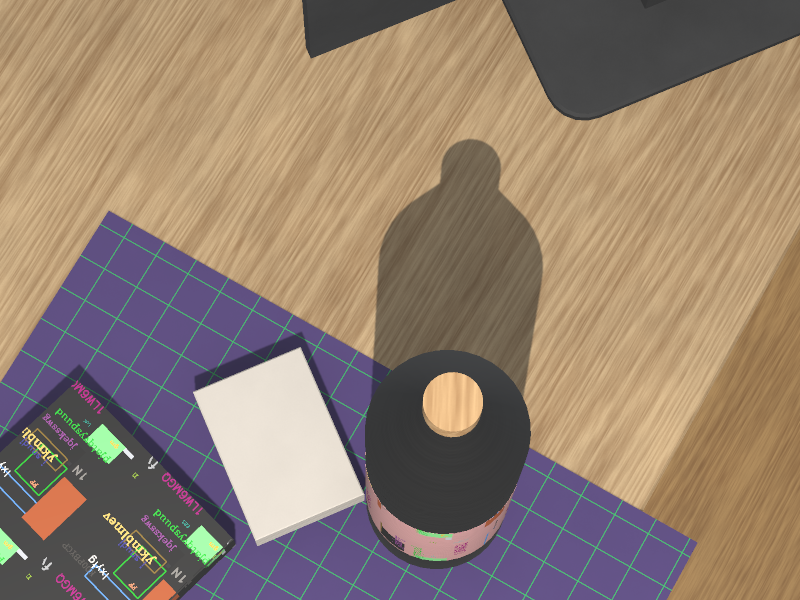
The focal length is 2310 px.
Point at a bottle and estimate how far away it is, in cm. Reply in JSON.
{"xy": [443, 456], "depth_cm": 117.9}
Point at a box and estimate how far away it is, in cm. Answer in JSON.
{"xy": [279, 446], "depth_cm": 143.1}
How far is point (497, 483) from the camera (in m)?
1.21
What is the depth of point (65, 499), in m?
1.42
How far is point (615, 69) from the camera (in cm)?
151.1
